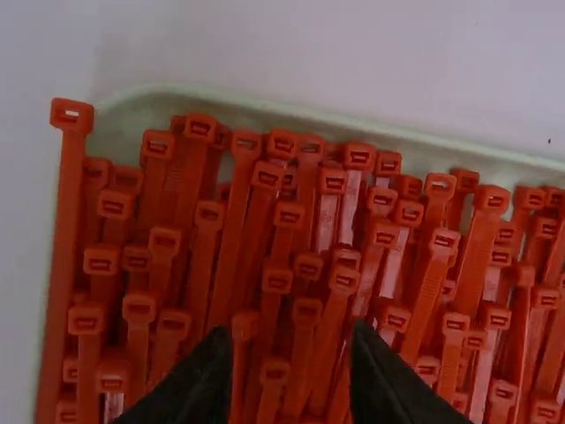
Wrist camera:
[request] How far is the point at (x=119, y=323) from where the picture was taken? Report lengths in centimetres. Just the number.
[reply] 10.5
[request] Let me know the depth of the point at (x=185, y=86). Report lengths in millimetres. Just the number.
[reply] 108
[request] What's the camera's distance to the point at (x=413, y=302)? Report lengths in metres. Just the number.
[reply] 0.116
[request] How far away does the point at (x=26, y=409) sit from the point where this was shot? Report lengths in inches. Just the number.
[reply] 4.3
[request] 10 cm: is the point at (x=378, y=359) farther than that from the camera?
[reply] Nope
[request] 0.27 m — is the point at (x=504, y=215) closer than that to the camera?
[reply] Yep
